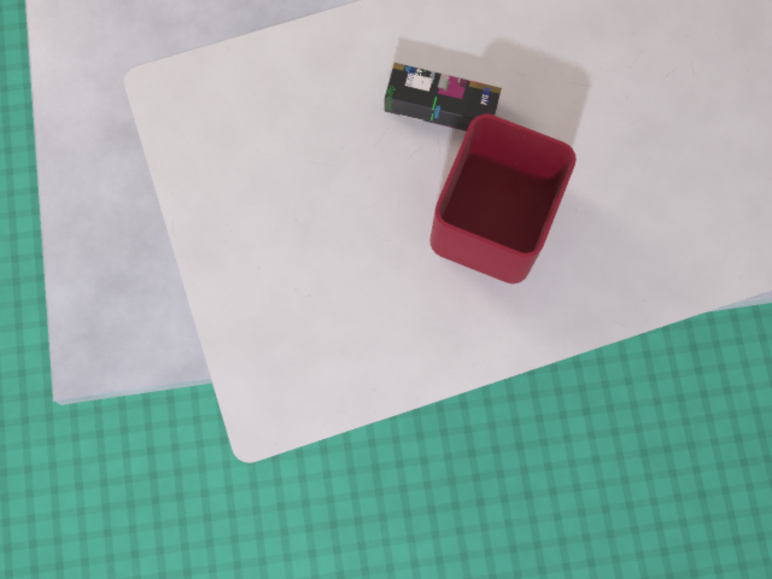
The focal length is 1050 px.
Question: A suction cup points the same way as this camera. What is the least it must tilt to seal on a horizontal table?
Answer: 15°

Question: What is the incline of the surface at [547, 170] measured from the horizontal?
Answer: 90°

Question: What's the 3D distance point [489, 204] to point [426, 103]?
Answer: 113 mm

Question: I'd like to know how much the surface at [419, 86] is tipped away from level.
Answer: 0°

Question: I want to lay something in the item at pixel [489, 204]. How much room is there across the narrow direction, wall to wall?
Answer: 92 mm

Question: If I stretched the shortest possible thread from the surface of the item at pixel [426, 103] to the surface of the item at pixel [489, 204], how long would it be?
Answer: 17 mm

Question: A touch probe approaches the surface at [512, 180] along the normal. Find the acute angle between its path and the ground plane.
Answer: 90°

